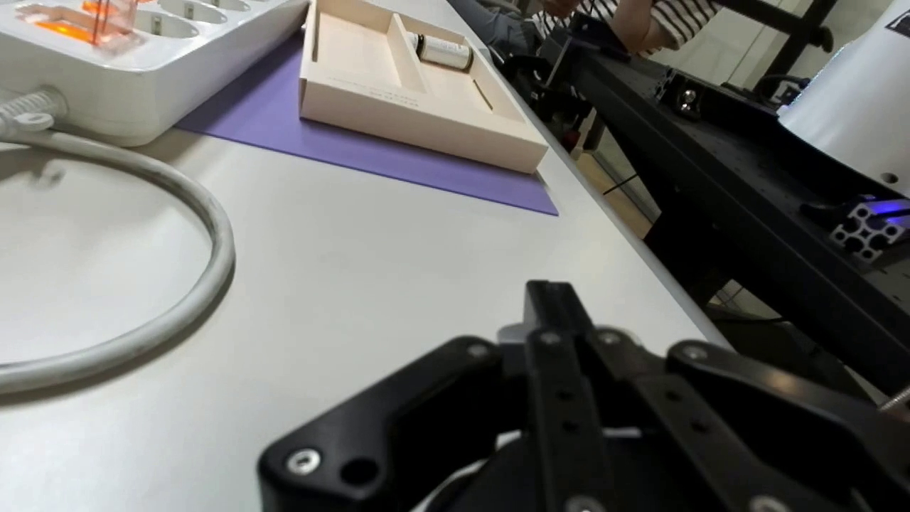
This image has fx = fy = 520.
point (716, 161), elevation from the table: 6 cm.
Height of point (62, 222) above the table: 0 cm.
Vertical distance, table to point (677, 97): 7 cm.
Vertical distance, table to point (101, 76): 4 cm.
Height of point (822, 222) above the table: 6 cm.
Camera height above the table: 15 cm.
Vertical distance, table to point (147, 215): 0 cm.
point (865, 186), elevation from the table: 8 cm.
